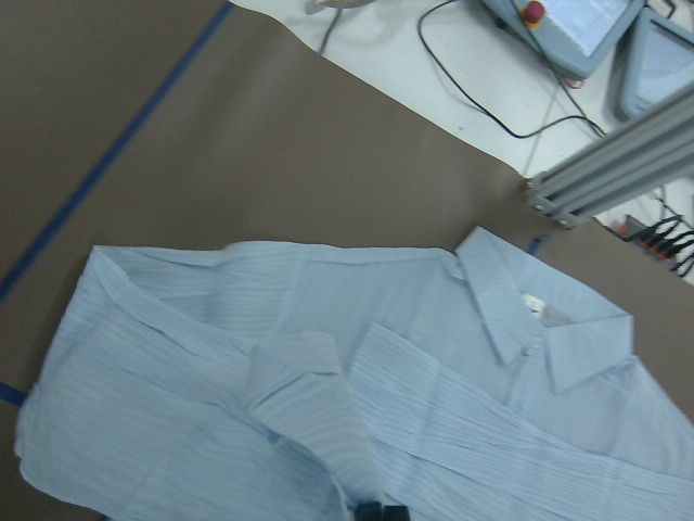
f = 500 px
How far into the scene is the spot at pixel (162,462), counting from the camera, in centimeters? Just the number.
38.1
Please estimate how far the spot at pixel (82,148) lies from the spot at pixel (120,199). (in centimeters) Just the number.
5.4
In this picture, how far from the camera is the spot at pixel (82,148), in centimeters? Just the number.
42.3
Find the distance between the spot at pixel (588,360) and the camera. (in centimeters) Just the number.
50.9
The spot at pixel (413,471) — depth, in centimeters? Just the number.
43.3
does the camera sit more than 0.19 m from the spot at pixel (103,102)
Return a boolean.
True
